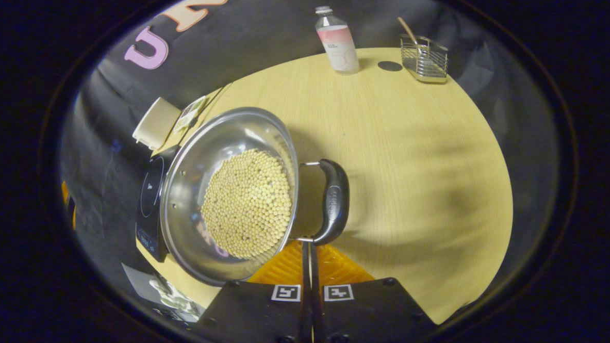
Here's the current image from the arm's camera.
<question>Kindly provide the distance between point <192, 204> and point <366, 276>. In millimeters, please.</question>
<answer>Looks like 316 millimeters.</answer>
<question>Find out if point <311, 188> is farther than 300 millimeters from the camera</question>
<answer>No.</answer>
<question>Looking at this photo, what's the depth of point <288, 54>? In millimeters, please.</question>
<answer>Estimated at 368 millimeters.</answer>
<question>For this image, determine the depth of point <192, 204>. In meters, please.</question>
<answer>About 0.262 meters from the camera.</answer>
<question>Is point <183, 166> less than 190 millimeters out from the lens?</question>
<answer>No.</answer>
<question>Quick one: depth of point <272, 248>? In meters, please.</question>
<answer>Roughly 0.195 meters from the viewpoint.</answer>
